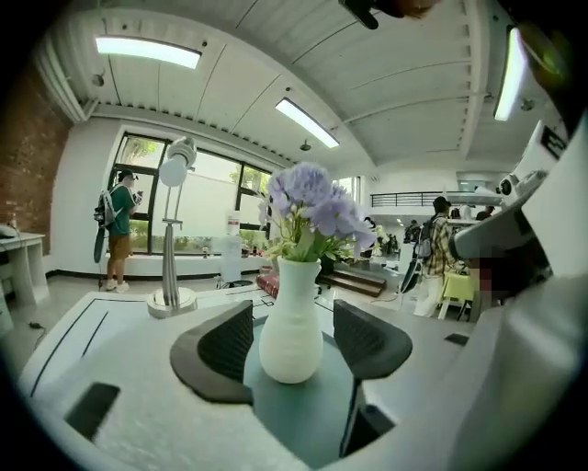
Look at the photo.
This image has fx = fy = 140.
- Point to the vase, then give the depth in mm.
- (291,322), 141 millimetres
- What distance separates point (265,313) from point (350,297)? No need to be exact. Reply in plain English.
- The segment joining point (265,313) and point (350,297) has a length of 2253 millimetres.
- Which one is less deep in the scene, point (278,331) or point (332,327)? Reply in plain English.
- Checking point (278,331) against point (332,327), the one with less depth is point (278,331).
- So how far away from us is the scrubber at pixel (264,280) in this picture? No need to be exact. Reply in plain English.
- This photo doesn't show any scrubber.
